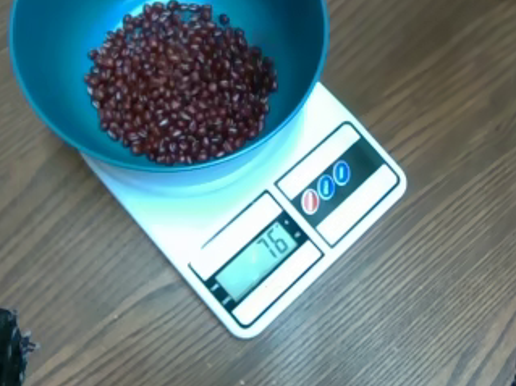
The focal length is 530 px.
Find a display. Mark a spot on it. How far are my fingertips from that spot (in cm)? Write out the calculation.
Where the fingertips would meet: pixel (276, 340), depth ~ 9.5 cm
Display: pixel (269, 249), depth ~ 32.7 cm
Forward = object depth - fingertip depth = 32.7 - 9.5 = 23.2 cm
Right of the fingertips ~ -0.7 cm
Down from the fingertips ~ 2.5 cm
Distance = sqrt(forward**2 + right**2 + down**2) = sqrt(23.2**2 + (-0.7)**2 + 2.5**2) = 23.3 cm
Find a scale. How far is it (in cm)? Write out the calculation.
Pixel: (251, 220)
Edges: (163, 253), (337, 101)
Apparent span = sqrt((337 - 163)**2 + (253 - 101)**2) = 231 px
Physical span ~ 15.1 cm
Depth = focal length * physical span / apparent span = 530 * 15.1 / 231 = 34.6 cm
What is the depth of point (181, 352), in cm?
32.1
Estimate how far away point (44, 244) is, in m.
0.334
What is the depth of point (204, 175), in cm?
31.8
